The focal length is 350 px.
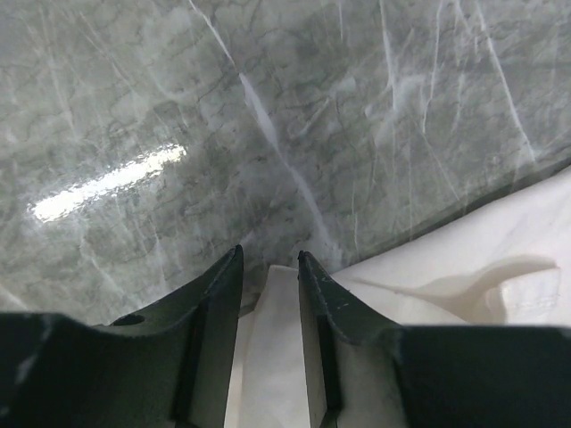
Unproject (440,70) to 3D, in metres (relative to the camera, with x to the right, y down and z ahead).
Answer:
(0.070, -0.065, 0.155)

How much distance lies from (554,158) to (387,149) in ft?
0.304

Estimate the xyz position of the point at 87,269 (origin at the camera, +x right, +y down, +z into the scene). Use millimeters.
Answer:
(-82, 22, 144)

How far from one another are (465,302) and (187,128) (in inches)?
6.09

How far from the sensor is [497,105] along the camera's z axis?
0.538 ft

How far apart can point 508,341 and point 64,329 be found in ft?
0.142

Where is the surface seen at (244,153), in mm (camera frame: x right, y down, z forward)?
(-17, -26, 146)

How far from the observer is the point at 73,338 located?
0.036 meters

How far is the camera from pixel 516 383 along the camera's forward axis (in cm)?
3.0

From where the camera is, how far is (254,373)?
6.36 inches

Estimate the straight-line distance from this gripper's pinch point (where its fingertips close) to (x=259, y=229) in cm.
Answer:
1.4

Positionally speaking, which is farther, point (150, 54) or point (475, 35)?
point (475, 35)

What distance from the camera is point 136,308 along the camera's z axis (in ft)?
0.496

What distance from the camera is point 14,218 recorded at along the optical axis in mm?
134

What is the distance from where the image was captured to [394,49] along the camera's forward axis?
149mm

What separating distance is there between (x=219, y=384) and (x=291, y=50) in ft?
0.407

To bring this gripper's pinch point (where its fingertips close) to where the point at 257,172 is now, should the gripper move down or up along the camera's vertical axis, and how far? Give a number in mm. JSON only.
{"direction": "up", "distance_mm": 36}

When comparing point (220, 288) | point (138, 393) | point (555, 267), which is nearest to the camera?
point (138, 393)

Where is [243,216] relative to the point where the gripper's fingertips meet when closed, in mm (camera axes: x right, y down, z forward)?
(-12, -18, 3)

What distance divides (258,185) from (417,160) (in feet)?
0.246

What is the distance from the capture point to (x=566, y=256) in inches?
7.35

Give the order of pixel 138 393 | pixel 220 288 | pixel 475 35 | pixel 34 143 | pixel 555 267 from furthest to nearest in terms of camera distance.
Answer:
pixel 555 267, pixel 475 35, pixel 34 143, pixel 220 288, pixel 138 393

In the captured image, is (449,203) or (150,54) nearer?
(150,54)

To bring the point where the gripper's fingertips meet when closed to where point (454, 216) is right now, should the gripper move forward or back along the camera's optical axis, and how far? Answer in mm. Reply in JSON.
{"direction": "forward", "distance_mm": 23}

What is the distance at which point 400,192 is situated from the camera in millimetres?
164

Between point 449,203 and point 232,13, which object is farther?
point 449,203
